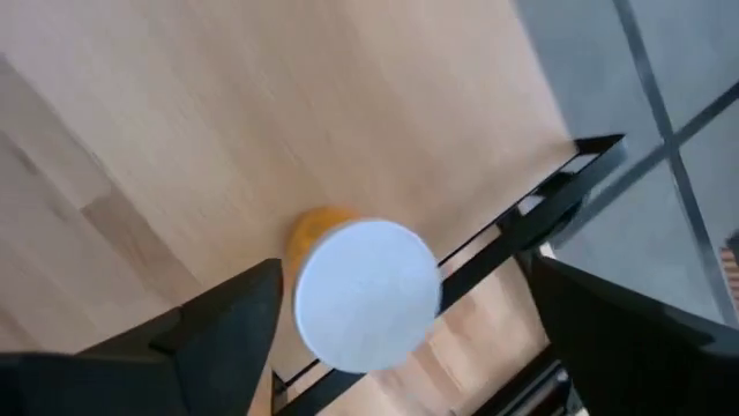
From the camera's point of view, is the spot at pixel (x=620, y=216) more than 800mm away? yes
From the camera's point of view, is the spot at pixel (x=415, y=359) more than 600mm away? no
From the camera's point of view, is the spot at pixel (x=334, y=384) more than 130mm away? yes
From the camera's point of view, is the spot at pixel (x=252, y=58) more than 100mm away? yes
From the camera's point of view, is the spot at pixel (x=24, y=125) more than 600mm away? no
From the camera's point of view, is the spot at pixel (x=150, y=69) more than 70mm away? yes
